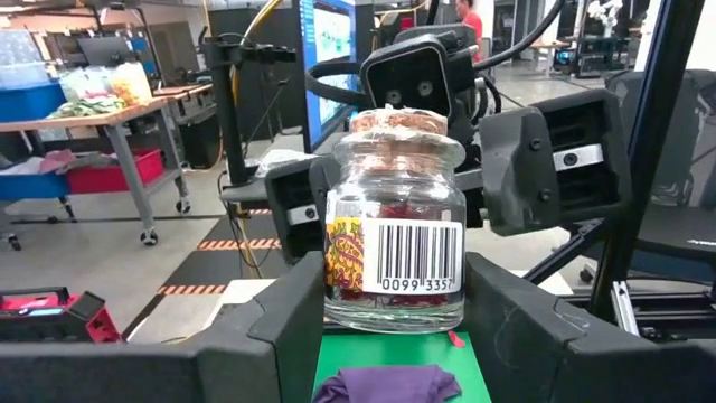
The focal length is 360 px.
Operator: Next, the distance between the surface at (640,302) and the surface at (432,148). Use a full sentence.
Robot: A straight line from the surface at (640,302) to the surface at (432,148) would be 0.82 m long.
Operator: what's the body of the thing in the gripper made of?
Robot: Clear glass
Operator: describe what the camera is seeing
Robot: A gripper holds a small corked glass jar with a barcode label above a green surface with a purple cloth, with robot hardware, a monitor and workbenches in the lab behind it.
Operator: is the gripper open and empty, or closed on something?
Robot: Closed on something
